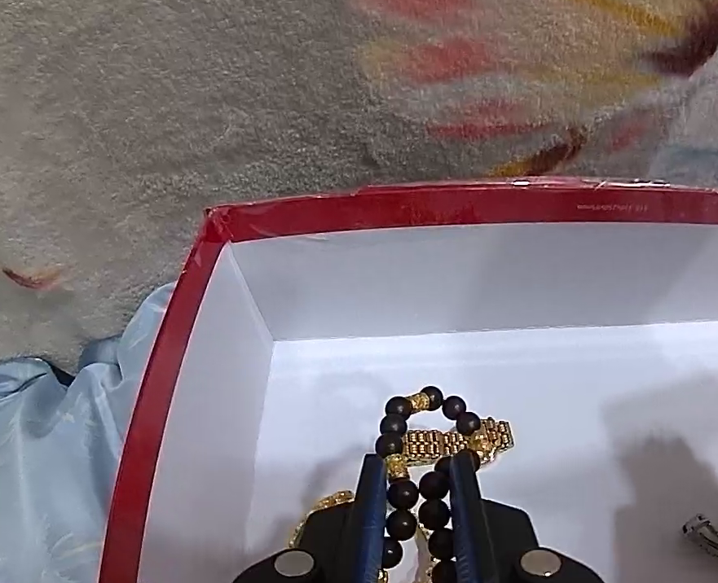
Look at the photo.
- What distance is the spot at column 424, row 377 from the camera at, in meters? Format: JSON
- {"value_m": 0.23}
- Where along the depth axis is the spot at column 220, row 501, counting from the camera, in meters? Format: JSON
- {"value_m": 0.18}
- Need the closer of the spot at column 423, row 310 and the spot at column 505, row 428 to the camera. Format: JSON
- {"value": "spot at column 505, row 428"}
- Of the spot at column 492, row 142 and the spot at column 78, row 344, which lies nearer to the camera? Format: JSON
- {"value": "spot at column 492, row 142"}
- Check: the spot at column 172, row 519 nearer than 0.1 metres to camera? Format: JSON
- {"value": false}
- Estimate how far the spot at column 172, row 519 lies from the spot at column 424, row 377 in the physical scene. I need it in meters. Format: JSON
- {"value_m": 0.13}
